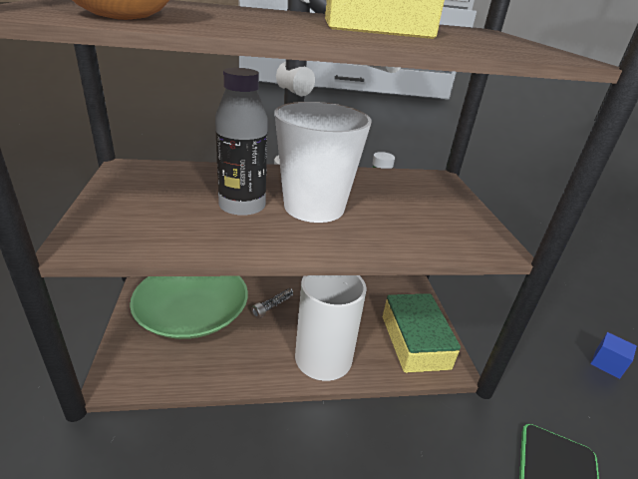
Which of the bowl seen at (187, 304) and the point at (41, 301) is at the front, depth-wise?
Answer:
the point at (41, 301)
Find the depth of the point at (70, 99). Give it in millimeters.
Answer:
1217 mm
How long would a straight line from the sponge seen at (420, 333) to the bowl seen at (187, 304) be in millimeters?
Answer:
288 mm
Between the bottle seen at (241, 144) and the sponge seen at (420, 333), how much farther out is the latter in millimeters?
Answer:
109 mm
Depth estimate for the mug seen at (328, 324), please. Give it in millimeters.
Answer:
416 mm
